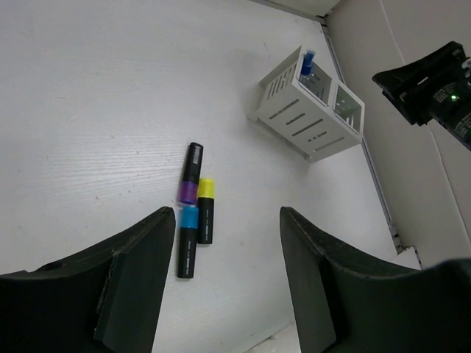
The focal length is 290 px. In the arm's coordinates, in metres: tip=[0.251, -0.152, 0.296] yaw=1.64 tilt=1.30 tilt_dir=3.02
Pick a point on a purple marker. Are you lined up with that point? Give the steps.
Purple marker: at (190, 180)
Spot straight below the gripper: (114, 257)
Error right in the picture ≈ 0.094 m
Error up in the picture ≈ 0.120 m
Picture right, in the arm's axes = (cos(yaw), sin(yaw)) = (cos(1.64), sin(1.64)) = (-0.069, 0.998)
Picture up, in the arm's axes = (-sin(yaw), cos(yaw)) = (-0.998, -0.069)
Move = error right * picture right + error up * picture up = 0.094 * (-0.069, 0.998) + 0.120 * (-0.998, -0.069) = (-0.126, 0.086) m
New position = tip + move = (0.251, -0.152) + (-0.126, 0.086) = (0.125, -0.066) m
Length of the move = sqrt((-0.126)^2 + 0.086^2) = 0.153 m
Lined up (within 0.02 m)? 0.153 >= 0.02, so no
